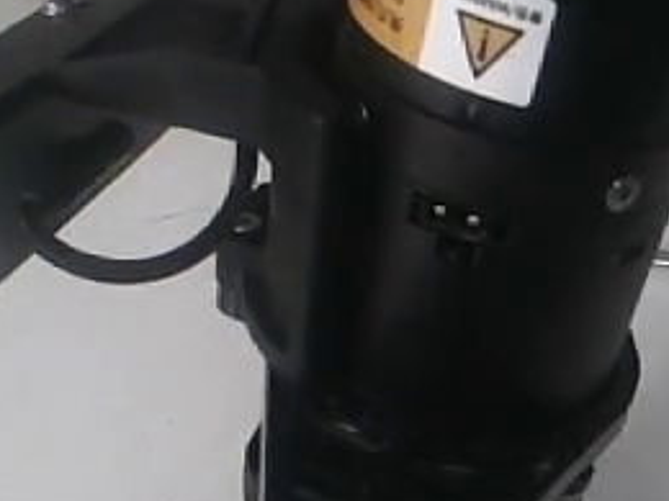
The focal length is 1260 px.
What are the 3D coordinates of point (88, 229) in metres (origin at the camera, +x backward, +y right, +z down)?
(-0.416, -0.080, -0.007)

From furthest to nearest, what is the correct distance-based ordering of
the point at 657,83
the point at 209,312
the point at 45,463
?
the point at 209,312, the point at 45,463, the point at 657,83

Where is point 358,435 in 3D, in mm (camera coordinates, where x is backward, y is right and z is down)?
(-202, 4, 30)

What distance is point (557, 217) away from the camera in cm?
17.6

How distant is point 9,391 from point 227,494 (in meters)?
0.08

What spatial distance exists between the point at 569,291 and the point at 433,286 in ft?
0.07

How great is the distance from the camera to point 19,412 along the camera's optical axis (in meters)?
0.35

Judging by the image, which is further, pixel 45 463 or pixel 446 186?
pixel 45 463

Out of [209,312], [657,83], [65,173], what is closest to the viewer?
[657,83]

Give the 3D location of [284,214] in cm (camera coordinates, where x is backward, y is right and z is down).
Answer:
(-19.3, -0.8, -0.5)

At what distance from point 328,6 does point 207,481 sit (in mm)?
155

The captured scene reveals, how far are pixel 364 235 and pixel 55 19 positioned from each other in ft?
0.23

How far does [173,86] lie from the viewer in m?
0.20

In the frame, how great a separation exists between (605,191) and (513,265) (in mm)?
17

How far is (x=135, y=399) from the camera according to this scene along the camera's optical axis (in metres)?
0.35

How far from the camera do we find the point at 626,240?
183 millimetres

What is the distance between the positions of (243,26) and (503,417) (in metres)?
0.07

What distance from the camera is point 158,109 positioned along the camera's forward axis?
0.20 meters

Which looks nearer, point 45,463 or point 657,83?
point 657,83

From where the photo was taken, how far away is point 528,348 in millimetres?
191

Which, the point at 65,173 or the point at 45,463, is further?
the point at 45,463

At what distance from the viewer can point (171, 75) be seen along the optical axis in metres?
0.20

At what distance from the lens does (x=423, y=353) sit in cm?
19.2
